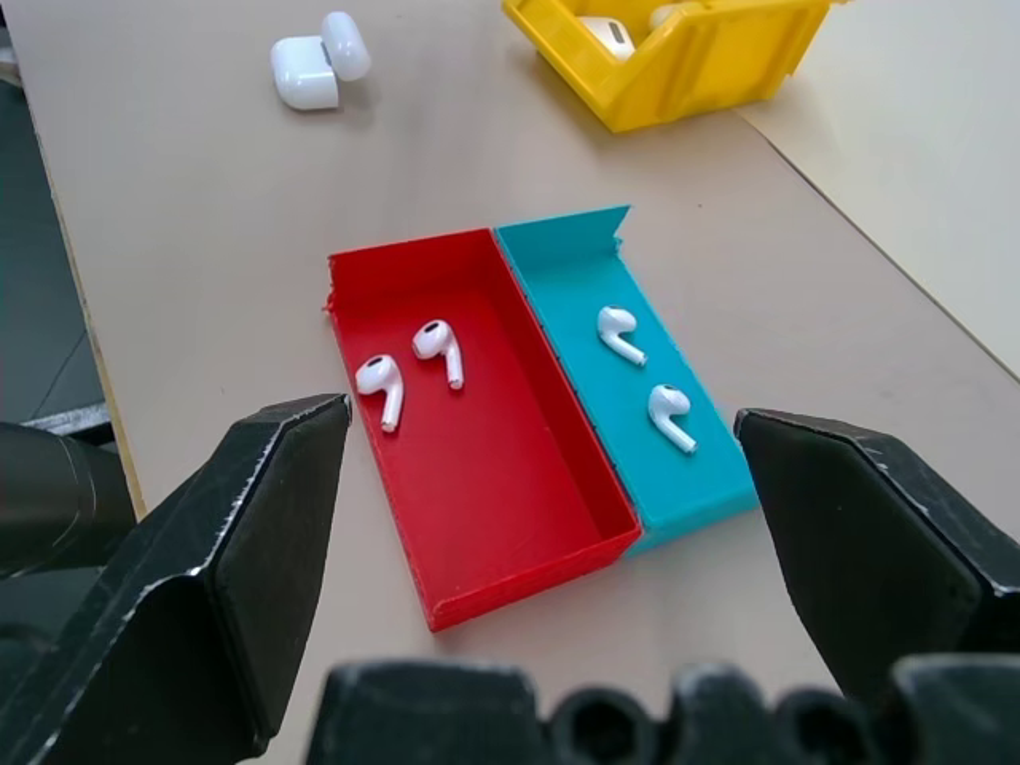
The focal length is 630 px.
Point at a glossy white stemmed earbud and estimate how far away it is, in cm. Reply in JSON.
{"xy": [666, 402], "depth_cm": 27.2}
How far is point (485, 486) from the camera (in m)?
0.24
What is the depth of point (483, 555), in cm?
22.8
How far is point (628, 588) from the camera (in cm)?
22.9
